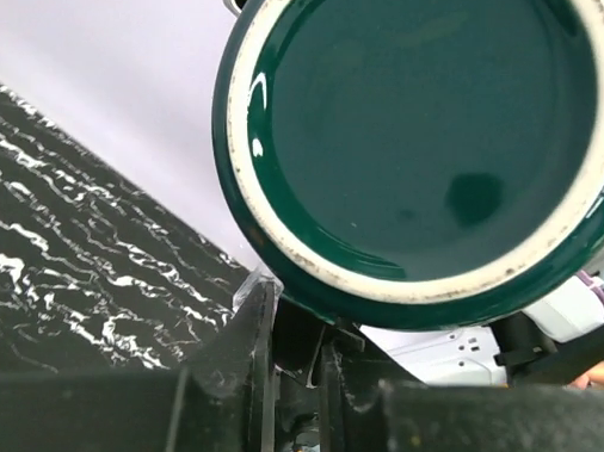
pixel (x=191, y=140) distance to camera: 76 cm
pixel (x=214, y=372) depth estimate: 8 cm
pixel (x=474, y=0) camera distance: 8 cm
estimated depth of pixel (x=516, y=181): 8 cm
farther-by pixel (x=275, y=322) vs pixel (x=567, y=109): 4 cm
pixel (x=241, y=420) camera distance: 7 cm
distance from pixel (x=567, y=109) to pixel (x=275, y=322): 8 cm
